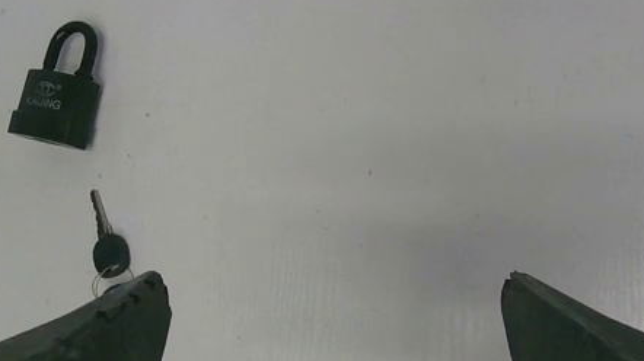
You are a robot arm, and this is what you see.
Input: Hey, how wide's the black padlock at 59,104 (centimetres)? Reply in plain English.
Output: 5.1cm
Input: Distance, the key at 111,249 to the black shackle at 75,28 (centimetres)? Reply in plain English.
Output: Roughly 16.0cm.
